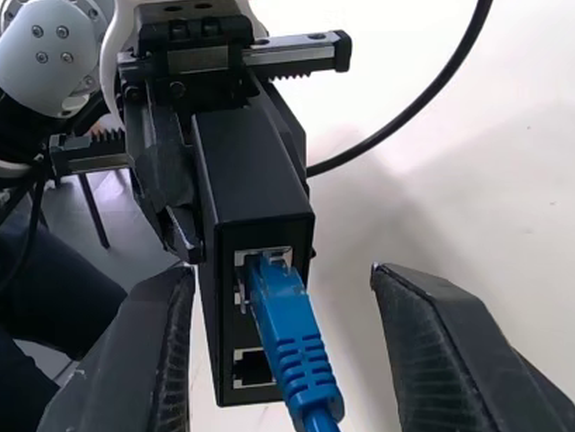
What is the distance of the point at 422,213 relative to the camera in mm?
279

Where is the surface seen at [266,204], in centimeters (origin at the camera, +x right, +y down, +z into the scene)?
(-0.5, -0.2, 11.7)

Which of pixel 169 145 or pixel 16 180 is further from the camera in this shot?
pixel 16 180

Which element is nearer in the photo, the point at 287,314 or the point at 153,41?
the point at 287,314

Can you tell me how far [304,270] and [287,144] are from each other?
0.036 m

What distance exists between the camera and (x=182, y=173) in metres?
0.132

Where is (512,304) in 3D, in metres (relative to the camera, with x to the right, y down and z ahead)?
(0.086, 0.034, 0.222)

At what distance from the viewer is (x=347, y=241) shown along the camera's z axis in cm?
28.7

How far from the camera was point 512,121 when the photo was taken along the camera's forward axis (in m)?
0.294

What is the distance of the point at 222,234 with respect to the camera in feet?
0.369

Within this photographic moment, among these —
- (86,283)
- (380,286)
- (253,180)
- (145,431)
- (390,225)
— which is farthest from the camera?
(86,283)

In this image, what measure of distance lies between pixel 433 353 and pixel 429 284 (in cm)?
1.4

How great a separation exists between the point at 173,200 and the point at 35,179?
204 mm

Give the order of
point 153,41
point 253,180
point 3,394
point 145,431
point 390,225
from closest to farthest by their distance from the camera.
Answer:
1. point 145,431
2. point 253,180
3. point 153,41
4. point 390,225
5. point 3,394

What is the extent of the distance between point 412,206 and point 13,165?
0.670 feet

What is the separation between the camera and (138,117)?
15.5cm

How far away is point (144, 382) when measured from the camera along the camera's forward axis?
64 mm

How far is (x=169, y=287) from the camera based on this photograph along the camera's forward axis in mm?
84

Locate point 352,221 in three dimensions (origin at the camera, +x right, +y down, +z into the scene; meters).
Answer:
(0.033, 0.003, 0.295)

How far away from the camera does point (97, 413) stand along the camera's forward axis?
2.34 inches

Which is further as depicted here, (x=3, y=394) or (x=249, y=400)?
(x=3, y=394)

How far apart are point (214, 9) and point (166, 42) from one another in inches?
0.93

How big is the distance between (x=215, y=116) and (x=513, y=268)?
151 mm
